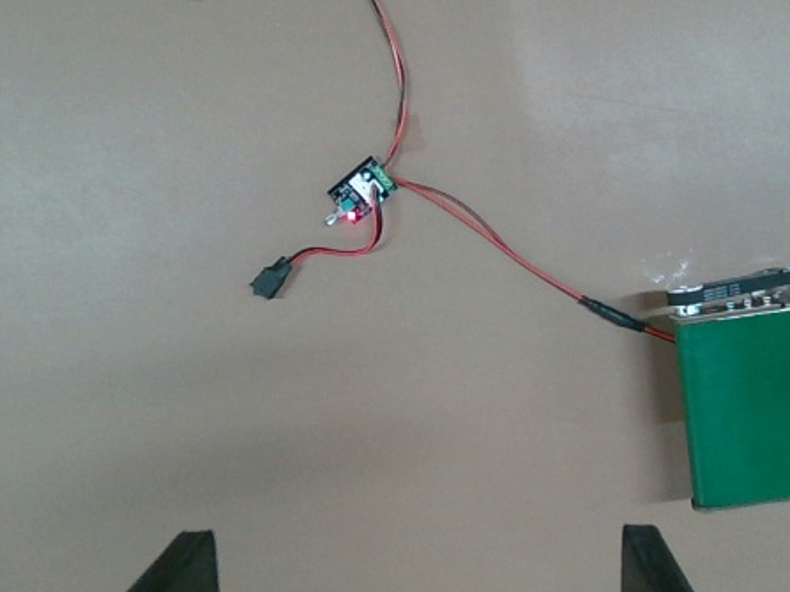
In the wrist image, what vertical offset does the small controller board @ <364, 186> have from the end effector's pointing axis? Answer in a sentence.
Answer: In the gripper frame, the vertical correction needed to align with the small controller board @ <364, 186> is 108 millimetres up.
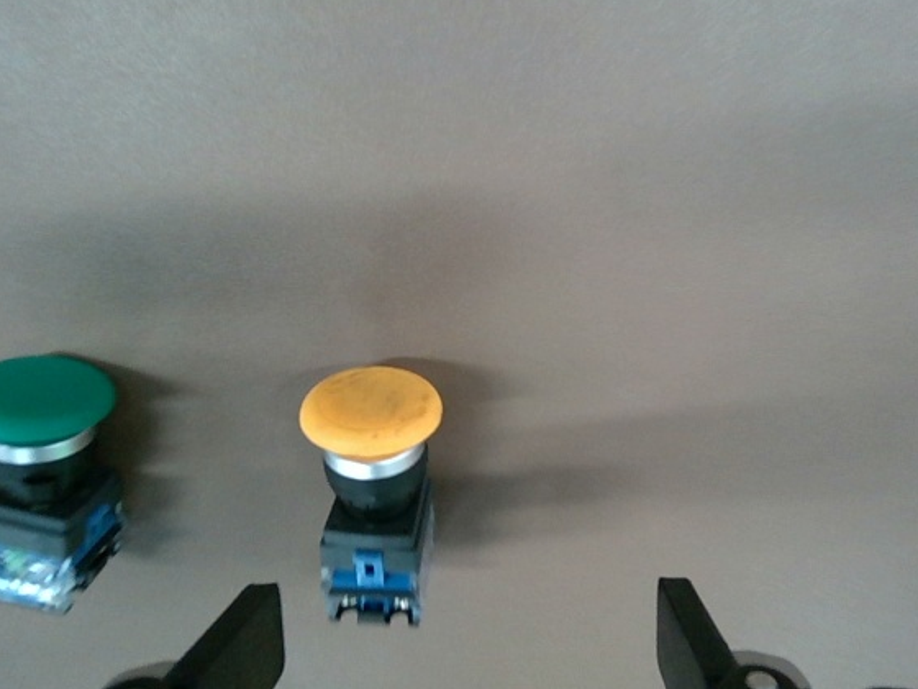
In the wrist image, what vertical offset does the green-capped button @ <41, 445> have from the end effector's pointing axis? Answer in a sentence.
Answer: In the gripper frame, the vertical correction needed to align with the green-capped button @ <41, 445> is 35 millimetres up.
